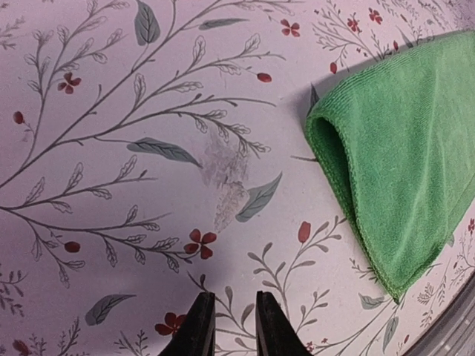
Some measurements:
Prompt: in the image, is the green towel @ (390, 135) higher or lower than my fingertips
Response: Higher.

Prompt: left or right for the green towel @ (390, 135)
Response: Right.

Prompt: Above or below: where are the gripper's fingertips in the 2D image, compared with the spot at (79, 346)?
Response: Above.

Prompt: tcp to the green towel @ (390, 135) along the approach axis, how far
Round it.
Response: 0.07 m.

